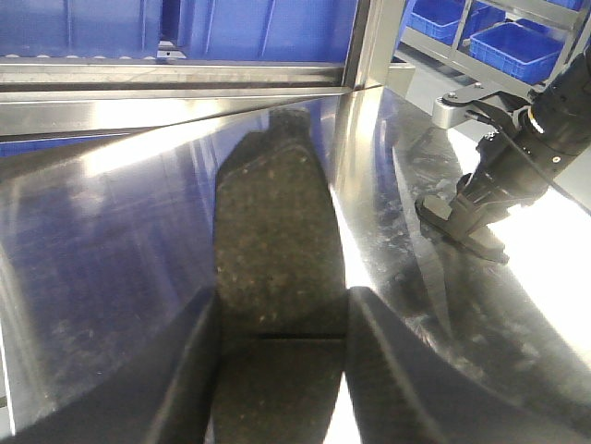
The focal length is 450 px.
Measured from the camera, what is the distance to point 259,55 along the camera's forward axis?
74.8 cm

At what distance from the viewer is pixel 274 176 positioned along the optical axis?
0.105 meters

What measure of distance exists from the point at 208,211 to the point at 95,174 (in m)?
0.147

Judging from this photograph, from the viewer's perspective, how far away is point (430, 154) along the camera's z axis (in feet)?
2.080

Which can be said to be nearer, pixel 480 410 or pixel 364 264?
pixel 480 410

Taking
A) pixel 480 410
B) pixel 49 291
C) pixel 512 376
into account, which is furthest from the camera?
pixel 49 291

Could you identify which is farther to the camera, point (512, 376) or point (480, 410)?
point (512, 376)

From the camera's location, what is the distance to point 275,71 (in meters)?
0.732

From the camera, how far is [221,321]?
4.24 inches

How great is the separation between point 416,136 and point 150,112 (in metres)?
0.378

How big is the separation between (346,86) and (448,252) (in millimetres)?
406

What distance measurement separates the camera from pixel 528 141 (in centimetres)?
38.2

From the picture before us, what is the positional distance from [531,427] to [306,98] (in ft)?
2.360

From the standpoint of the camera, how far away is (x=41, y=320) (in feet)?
1.210

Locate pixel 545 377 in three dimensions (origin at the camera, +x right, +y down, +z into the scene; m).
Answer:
(0.210, 0.142, 0.370)

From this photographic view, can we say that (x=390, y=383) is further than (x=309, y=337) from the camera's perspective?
No

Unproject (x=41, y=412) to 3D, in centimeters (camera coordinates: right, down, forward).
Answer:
(-16.6, 14.3, 31.2)

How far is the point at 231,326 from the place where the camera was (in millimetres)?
108

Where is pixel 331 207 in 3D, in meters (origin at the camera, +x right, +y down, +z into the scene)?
(0.011, 0.001, 0.107)

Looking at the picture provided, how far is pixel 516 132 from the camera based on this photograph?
39.2 cm

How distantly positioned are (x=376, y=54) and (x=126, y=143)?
42.3 centimetres

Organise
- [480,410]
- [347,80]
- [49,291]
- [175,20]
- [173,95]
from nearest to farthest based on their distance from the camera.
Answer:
[480,410], [49,291], [173,95], [175,20], [347,80]

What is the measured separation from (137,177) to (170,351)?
481 millimetres
